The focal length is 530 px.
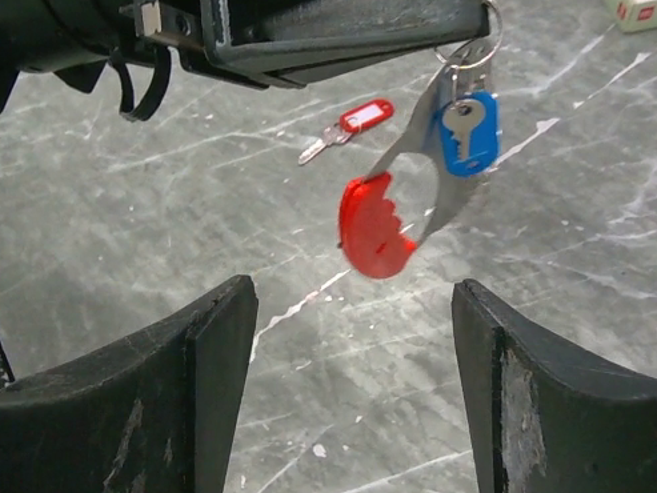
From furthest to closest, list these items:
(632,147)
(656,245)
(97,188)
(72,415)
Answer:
(97,188) → (632,147) → (656,245) → (72,415)

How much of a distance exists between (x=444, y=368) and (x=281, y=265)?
0.433 ft

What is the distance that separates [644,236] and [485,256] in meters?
0.113

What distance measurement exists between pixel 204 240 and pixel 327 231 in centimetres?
9.1

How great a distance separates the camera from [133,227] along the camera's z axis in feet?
1.341

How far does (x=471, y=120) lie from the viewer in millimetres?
166

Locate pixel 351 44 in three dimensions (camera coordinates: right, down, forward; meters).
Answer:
(0.007, -0.064, 0.163)

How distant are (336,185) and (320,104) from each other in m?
0.086

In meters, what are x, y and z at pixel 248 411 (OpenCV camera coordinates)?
(-0.048, 0.101, 0.330)

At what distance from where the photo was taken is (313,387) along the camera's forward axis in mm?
332

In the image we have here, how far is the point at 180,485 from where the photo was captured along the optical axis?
0.095 metres

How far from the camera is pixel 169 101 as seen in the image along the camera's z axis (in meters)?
0.468

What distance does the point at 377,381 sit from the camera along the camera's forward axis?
12.90 inches

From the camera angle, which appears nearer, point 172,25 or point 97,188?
point 172,25

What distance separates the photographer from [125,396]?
0.074 meters

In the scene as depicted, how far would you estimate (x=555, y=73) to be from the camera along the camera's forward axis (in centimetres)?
42.9

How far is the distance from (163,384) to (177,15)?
0.123 m

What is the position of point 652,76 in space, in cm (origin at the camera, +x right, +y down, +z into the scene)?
(27.5, -14.4, 41.5)

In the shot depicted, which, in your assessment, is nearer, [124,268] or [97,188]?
[124,268]

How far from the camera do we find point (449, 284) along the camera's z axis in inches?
13.84

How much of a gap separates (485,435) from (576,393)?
0.045m

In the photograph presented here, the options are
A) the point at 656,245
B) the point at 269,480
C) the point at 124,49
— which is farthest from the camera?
the point at 656,245

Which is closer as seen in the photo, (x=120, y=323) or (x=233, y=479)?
(x=233, y=479)
